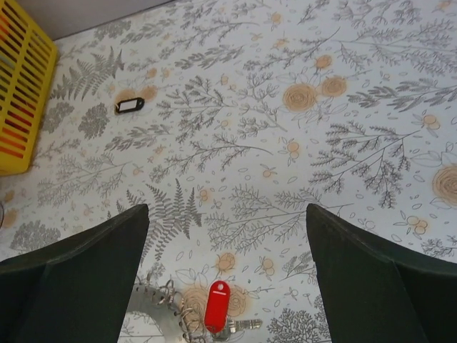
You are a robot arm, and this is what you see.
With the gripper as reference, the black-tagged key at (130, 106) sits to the left.
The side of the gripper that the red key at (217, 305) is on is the left.
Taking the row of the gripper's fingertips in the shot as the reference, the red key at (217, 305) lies below it.
